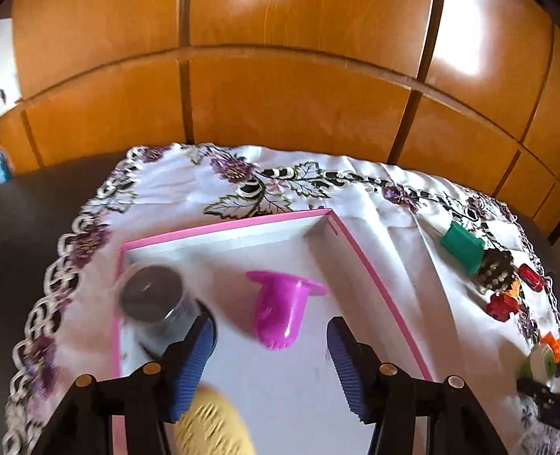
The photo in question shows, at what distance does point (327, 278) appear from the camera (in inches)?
7.88

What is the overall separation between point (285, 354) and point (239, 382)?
37 millimetres

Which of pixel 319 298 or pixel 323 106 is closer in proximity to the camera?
pixel 319 298

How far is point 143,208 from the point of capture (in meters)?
0.242

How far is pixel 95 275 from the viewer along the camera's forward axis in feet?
0.578

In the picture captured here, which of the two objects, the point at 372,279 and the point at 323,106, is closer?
the point at 372,279

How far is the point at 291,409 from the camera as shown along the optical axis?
0.405 ft

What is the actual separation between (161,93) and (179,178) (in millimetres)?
176

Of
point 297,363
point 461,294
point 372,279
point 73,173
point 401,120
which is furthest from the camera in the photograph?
point 401,120

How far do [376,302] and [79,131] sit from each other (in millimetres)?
543

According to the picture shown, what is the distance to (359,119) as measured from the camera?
383 millimetres

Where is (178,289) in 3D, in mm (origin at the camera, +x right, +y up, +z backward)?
(-51, -30, -113)

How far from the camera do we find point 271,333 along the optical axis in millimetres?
138

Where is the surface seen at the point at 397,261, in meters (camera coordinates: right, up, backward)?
(0.122, -0.033, -0.232)

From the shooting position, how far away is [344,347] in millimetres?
82

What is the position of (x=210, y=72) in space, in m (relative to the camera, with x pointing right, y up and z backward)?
(-0.101, 0.243, -0.310)

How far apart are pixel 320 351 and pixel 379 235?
0.151m

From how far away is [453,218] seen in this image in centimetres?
31.8

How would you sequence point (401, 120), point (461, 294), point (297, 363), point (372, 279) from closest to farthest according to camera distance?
point (297, 363) < point (372, 279) < point (461, 294) < point (401, 120)

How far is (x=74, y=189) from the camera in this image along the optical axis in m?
0.272

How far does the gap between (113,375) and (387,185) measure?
38.2 centimetres

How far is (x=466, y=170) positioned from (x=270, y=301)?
573 millimetres

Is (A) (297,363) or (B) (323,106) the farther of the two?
(B) (323,106)
